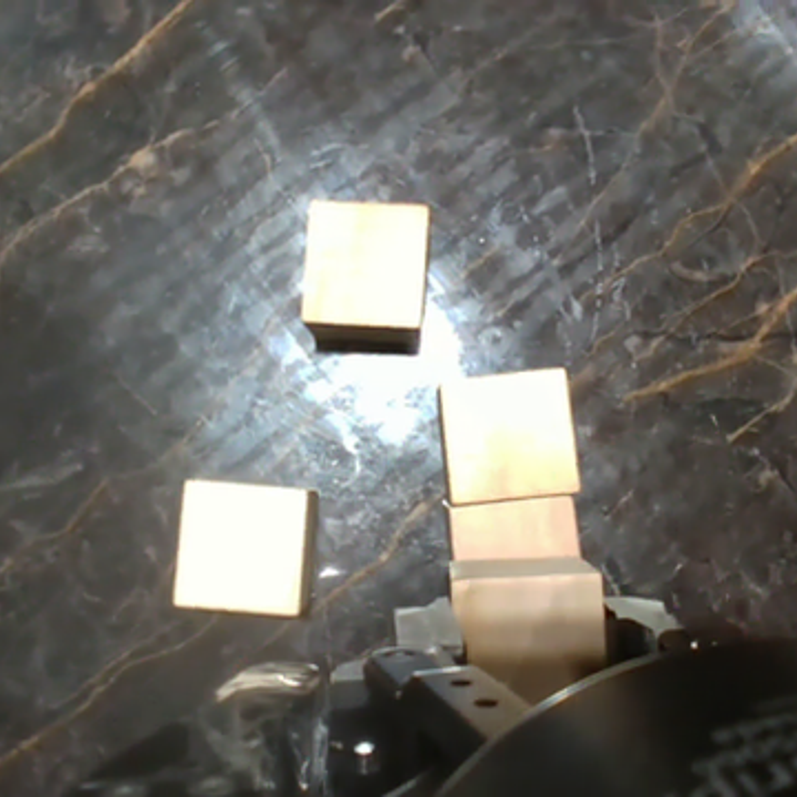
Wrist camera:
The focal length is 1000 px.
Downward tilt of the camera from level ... 85 degrees
